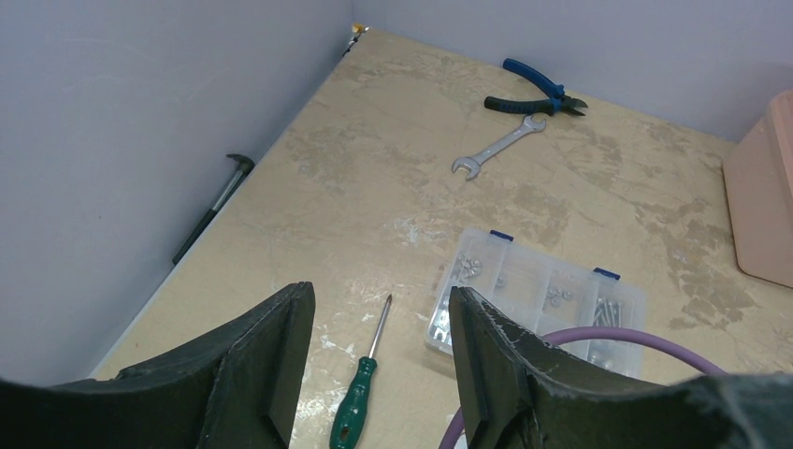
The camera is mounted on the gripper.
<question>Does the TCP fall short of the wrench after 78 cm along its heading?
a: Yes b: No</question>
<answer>b</answer>
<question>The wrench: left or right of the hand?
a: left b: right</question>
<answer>b</answer>
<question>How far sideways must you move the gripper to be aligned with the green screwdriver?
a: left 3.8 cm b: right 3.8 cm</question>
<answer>a</answer>
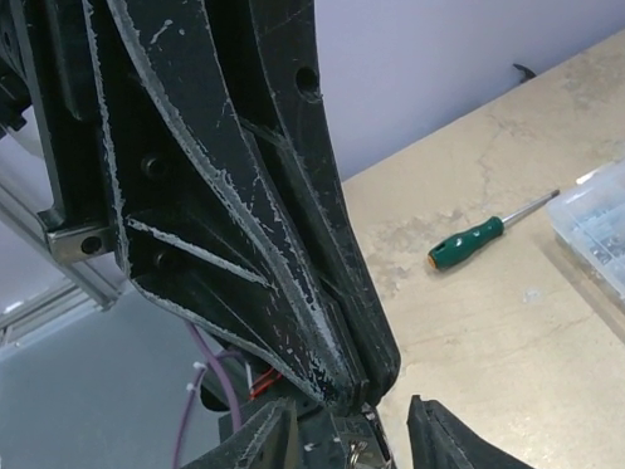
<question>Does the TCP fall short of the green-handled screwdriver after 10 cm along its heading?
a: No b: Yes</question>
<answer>b</answer>
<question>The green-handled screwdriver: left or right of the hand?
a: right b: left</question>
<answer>a</answer>
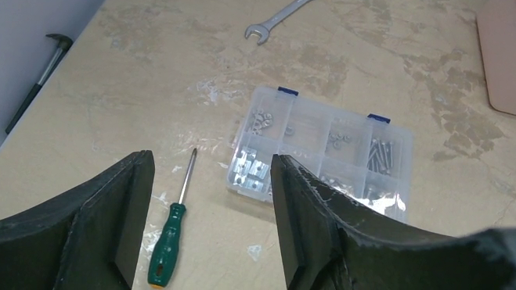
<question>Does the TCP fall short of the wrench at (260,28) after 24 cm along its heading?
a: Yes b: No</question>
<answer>a</answer>
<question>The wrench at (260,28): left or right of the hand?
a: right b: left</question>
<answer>a</answer>
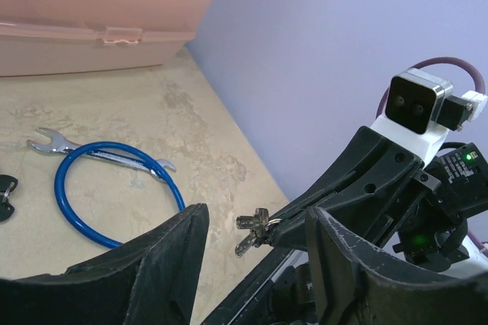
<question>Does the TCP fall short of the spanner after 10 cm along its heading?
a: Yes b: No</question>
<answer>a</answer>
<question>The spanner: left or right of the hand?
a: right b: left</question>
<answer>b</answer>
